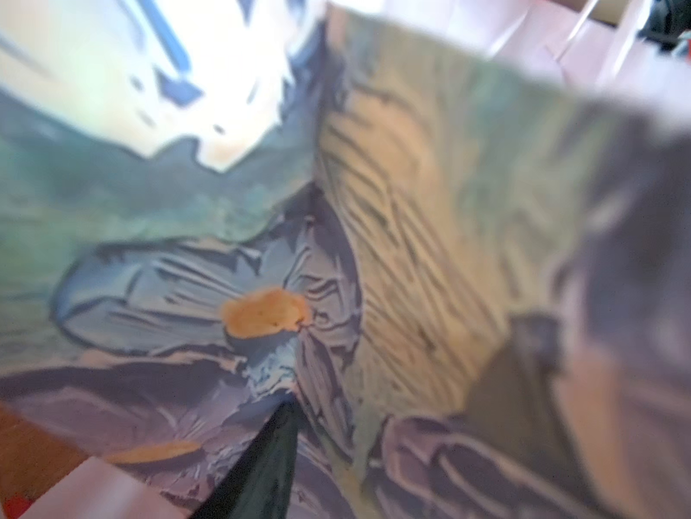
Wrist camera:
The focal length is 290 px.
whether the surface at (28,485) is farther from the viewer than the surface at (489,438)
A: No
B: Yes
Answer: B
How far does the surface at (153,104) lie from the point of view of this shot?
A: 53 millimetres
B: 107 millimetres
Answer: A
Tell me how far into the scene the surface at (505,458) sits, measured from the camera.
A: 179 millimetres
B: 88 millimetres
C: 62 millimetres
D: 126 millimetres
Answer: B
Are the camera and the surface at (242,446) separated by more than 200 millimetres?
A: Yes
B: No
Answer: B
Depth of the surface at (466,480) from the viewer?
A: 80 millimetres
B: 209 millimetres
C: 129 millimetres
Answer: A
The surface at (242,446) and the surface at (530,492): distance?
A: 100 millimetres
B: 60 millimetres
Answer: A
